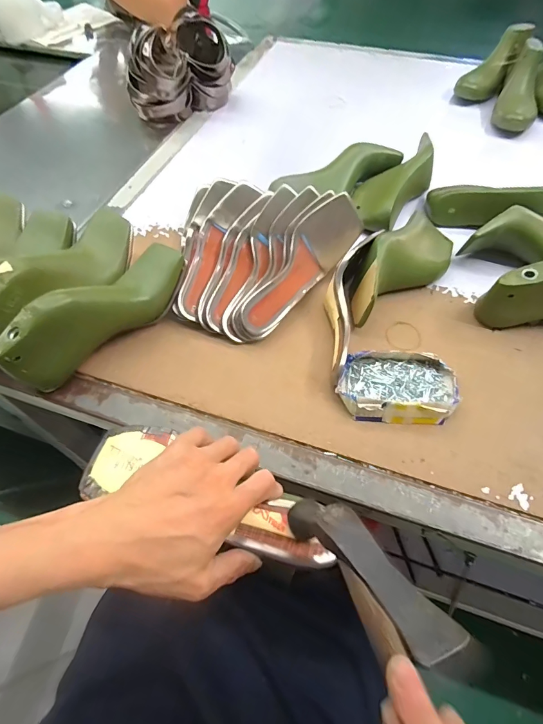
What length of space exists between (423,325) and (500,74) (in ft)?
2.435

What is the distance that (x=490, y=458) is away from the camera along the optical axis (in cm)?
39.7

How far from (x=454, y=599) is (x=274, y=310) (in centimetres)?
58.8

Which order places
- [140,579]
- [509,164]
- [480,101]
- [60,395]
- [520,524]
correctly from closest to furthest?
[140,579]
[520,524]
[60,395]
[509,164]
[480,101]

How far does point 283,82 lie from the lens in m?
0.870

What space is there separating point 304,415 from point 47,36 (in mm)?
1366

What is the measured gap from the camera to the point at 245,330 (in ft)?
1.504

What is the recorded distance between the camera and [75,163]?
3.556 feet

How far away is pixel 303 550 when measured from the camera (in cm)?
29.2

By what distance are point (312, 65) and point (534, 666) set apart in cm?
147.2

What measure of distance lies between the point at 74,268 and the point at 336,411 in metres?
0.363

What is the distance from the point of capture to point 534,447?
0.405 m

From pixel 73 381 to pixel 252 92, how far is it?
77.2cm

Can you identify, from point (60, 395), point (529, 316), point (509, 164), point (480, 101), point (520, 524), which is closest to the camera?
point (520, 524)

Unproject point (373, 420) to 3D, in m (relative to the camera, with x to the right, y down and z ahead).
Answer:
(0.113, 0.065, 0.415)

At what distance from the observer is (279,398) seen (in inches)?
17.12

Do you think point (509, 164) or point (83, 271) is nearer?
point (83, 271)

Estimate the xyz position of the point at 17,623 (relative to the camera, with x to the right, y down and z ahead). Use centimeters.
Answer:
(-44.6, 45.9, 65.9)

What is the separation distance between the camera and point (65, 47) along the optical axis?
1.106m

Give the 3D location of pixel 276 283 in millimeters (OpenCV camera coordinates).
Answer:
(6, -100, 481)

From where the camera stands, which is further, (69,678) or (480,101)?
(480,101)

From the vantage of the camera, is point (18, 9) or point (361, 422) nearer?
point (361, 422)

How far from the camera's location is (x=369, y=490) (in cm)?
37.2
